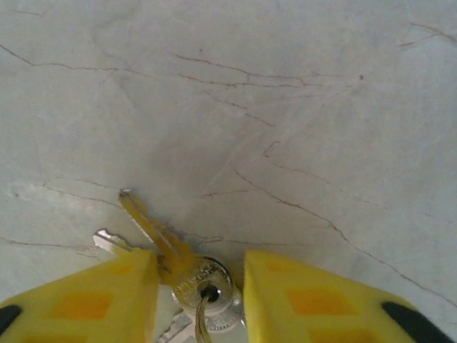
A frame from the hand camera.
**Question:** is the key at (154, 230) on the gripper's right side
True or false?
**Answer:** False

